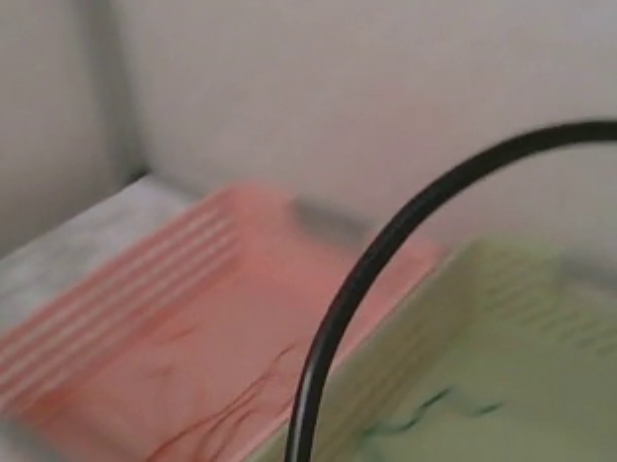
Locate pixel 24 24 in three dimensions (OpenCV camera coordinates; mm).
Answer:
(-279, -203, 765)

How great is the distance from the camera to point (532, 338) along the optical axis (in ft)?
1.915

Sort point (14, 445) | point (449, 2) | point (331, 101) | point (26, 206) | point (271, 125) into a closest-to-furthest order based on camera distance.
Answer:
point (14, 445) → point (449, 2) → point (331, 101) → point (271, 125) → point (26, 206)

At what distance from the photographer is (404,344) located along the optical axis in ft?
1.762

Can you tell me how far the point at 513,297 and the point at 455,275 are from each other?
5.0 centimetres

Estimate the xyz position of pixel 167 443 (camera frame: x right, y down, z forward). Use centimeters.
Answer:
(-9.9, 15.0, 53.9)

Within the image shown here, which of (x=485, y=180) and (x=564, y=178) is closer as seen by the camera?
(x=564, y=178)

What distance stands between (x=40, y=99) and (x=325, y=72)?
334mm

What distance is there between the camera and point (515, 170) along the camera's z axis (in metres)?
0.564

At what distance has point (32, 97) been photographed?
2.611ft

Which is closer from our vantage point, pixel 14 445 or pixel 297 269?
pixel 14 445

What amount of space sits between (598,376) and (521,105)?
0.655ft

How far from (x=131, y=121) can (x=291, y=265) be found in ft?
1.042

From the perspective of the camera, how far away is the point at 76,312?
0.572 m

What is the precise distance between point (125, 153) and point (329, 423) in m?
0.516

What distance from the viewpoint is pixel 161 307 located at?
63.8 centimetres

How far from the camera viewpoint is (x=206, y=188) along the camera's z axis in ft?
2.778

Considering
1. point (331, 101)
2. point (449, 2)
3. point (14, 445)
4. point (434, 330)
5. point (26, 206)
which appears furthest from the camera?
point (26, 206)

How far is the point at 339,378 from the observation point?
0.480 meters

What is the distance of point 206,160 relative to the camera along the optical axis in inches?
32.39

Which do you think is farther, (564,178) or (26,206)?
(26,206)

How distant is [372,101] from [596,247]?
20.1 cm

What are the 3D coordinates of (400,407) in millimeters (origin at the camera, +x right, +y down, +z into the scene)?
(65, 125, 549)
